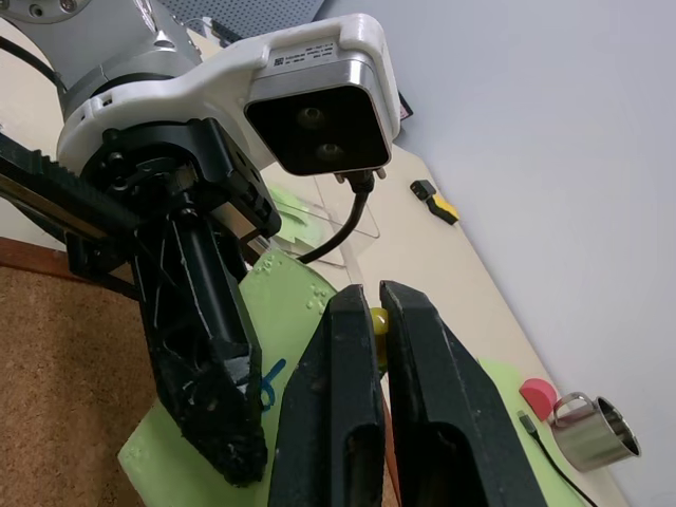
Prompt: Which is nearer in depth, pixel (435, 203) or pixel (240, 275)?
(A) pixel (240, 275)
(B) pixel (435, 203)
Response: (A)

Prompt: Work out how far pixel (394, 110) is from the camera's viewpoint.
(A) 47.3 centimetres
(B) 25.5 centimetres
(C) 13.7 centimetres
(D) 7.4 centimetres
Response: (C)

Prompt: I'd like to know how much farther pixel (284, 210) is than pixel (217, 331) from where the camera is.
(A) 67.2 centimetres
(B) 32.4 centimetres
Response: (B)

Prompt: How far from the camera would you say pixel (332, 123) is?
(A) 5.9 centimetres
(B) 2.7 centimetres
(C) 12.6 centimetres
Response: (C)

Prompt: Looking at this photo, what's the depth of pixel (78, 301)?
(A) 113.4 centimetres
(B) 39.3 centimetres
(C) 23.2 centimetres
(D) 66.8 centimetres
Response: (C)

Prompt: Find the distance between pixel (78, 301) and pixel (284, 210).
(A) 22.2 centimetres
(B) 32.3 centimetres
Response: (A)

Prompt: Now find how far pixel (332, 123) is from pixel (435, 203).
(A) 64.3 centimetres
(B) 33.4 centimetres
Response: (A)

